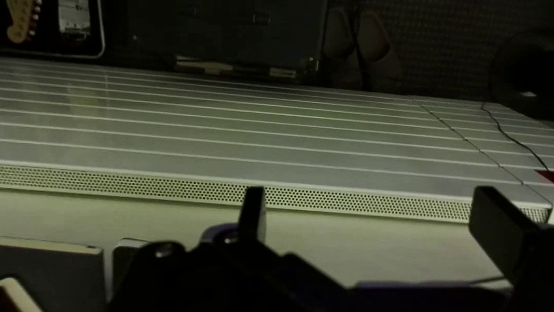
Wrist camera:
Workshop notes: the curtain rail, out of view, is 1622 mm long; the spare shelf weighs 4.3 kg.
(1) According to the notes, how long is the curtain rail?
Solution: The curtain rail is 1622 mm long.
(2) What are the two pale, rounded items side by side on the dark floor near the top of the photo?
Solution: They look like a pair of shoes or slippers.
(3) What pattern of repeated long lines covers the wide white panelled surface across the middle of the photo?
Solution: Stripes
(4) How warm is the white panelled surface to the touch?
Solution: Can't tell from the photo.
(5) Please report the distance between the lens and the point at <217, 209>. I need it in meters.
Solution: 0.538
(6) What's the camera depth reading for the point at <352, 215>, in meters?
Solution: 0.550
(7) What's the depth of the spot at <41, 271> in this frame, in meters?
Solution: 0.339
